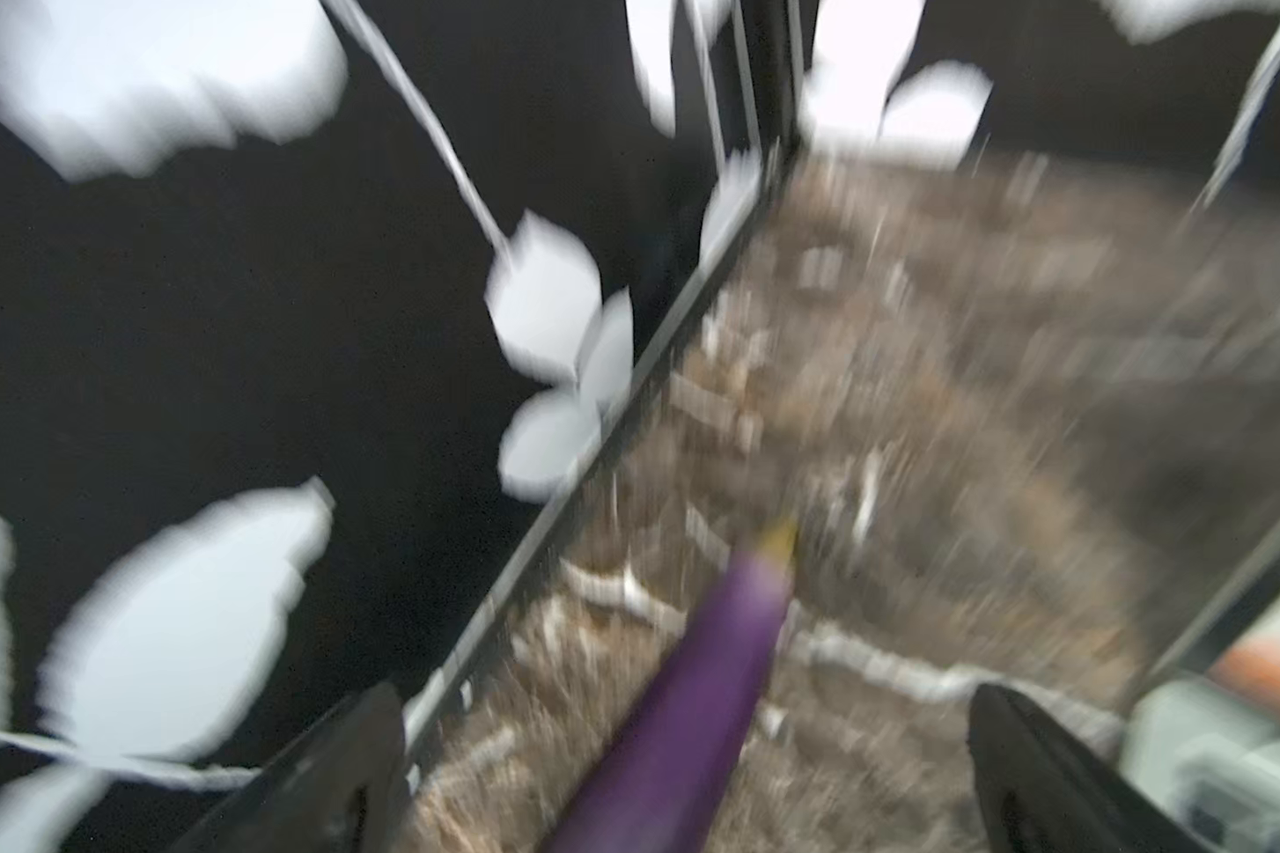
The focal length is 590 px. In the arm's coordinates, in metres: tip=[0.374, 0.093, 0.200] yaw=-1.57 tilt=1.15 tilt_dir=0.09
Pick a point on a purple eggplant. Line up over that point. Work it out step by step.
Purple eggplant: pixel (676, 746)
Going straight down, the gripper lands at: (775, 817)
Gap right in the picture ≈ -0.032 m
Gap up in the picture ≈ 0.019 m
Picture right, in the arm's axes = (cos(yaw), sin(yaw)) = (cos(-1.57), sin(-1.57)) = (0.001, -1.000)
Picture up, in the arm's axes = (-sin(yaw), cos(yaw)) = (1.000, 0.001)
Move = gap right * picture right + gap up * picture up = -0.032 * (0.001, -1.000) + 0.019 * (1.000, 0.001) = (0.019, 0.032) m
New position = tip + move = (0.374, 0.093) + (0.019, 0.032) = (0.393, 0.125) m
Distance to move = sqrt(0.019^2 + 0.032^2) = 0.037 m
Lined up before the move (within 0.02 m)? 0.037 >= 0.02, so no
